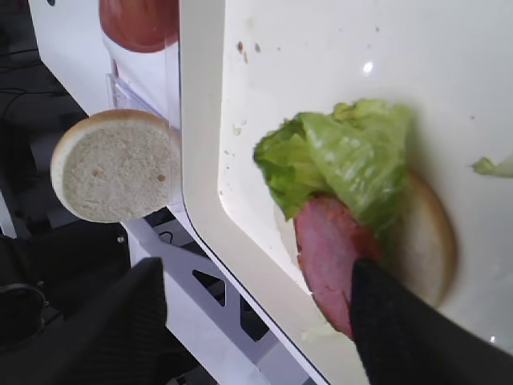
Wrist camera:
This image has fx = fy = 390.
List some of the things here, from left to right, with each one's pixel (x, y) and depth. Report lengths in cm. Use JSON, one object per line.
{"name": "bread bun", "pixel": [112, 165], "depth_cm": 27.3}
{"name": "white tray", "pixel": [248, 66], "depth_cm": 21.5}
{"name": "green lettuce leaf", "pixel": [354, 154], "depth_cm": 13.1}
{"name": "bread bun", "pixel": [424, 257], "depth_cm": 14.4}

